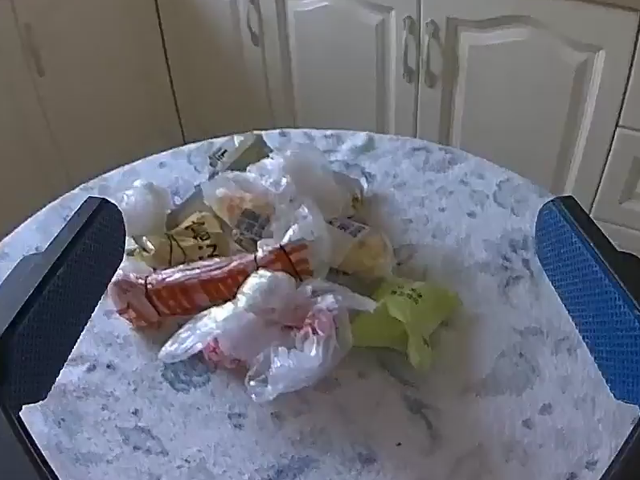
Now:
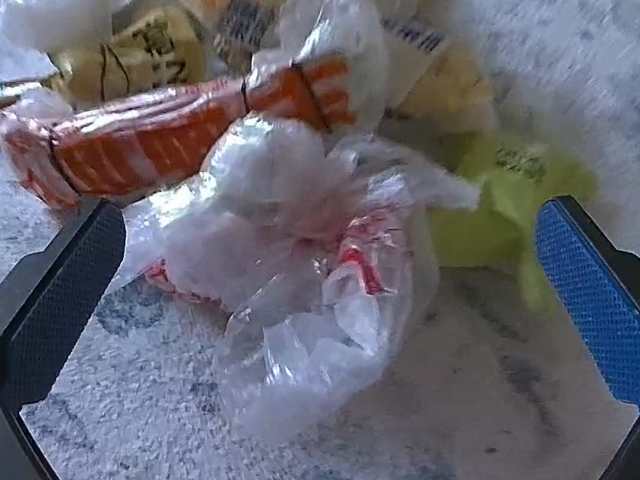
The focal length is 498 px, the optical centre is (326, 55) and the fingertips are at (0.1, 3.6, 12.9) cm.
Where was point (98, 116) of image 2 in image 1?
[174, 272]
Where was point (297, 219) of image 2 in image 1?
[284, 315]
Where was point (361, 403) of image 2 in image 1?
[322, 418]
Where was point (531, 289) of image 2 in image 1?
[416, 358]
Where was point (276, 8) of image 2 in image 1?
[269, 216]
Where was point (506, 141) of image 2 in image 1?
[398, 281]
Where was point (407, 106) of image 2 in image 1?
[342, 266]
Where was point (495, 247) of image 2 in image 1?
[394, 335]
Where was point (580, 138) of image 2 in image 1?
[458, 278]
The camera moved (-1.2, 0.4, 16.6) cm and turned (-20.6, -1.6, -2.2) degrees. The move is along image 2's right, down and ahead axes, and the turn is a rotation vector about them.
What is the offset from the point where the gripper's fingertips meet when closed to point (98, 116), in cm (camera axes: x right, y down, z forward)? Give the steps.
Match in image 1: (174, 272)
Lens distortion: large, but it mostly cancels out here
Corrected for the turn = (174, 272) rotated by (20.6, 1.6, 2.2) degrees = (196, 75)
Disparity in x = 196 − 98 = 98 px
Pixels from centre = 196 − 326 = -130 px
Depth = (focal length × move right − pixels from centre × move ahead) ÷ disparity = (498 × (-1.2) − (-130) × 16.6) ÷ 98 = (-597.6 − (-2158)) ÷ 98 = 1560.4 ÷ 98 = 15.9 cm
Right of the camera ≈ -7.9 cm
Down from the camera ≈ 2.1 cm
From the fingertips = (right, down, depth) − fingertips = (-7.9, 2.1, 15.9) − (0.1, 3.6, 12.9) = (-8.0, -1.5, 3.0) cm
Between the fingers? no
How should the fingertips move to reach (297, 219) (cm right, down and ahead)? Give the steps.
Match in image 1: (284, 315)
Lens distortion: too large to triangulate
Depth by eye ≈ 13.4 cm
Right of the camera ≈ -0.8 cm
Down from the camera ≈ 4.6 cm
From the fingertips = (right, down, depth) − fingertips = (-0.8, 4.6, 13.4) − (0.1, 3.6, 12.9) = (-0.9, 1.0, 0.5) cm
Between the fingers? maybe
